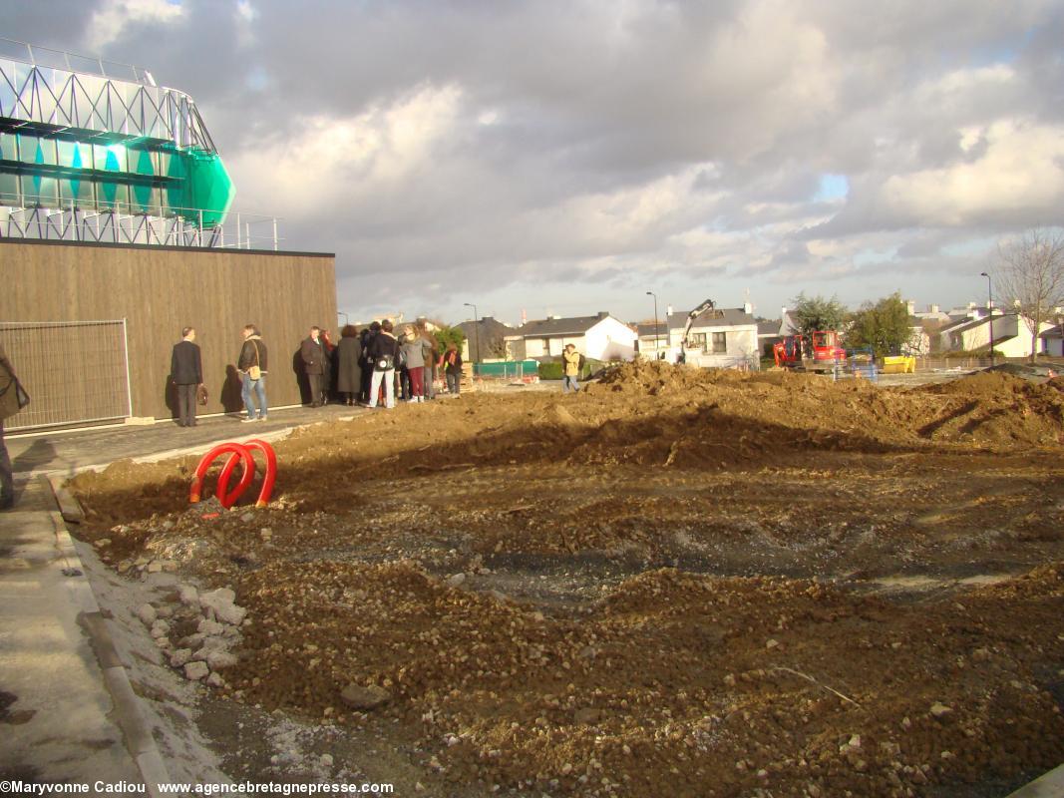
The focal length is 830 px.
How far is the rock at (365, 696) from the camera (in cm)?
406.6
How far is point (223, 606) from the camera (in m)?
5.191
